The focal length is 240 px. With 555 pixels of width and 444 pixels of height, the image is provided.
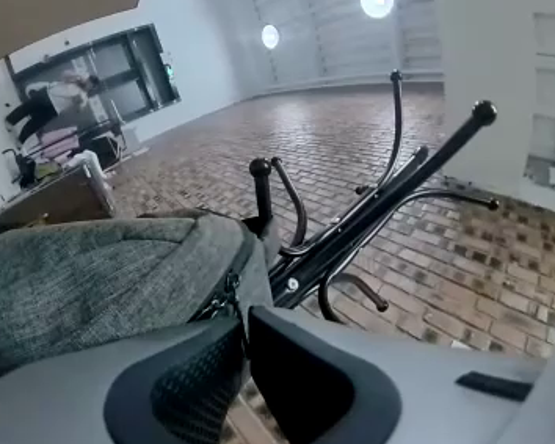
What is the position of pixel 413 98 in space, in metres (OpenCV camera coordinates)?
(1.526, -1.306, 2.254)

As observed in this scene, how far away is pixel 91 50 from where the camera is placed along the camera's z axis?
9.009 feet

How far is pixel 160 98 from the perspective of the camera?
150.63 inches

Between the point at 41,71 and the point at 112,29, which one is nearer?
the point at 41,71

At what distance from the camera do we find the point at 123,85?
3313mm

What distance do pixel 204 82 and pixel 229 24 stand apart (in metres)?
1.451

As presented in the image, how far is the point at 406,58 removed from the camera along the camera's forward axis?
3.050 meters

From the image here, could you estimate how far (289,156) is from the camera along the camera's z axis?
1.683 meters

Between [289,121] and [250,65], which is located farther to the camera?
[250,65]

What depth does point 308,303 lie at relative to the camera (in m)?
0.714

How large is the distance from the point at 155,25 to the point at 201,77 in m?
1.373

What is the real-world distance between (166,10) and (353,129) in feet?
14.437

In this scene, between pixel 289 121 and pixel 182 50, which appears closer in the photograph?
pixel 289 121

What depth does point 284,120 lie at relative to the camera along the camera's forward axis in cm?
261.8

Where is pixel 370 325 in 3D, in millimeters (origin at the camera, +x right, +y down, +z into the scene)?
(253, 279, 611)

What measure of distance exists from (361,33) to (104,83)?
4.626m

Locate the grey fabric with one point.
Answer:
[52,286]

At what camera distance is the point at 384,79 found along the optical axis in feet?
11.096
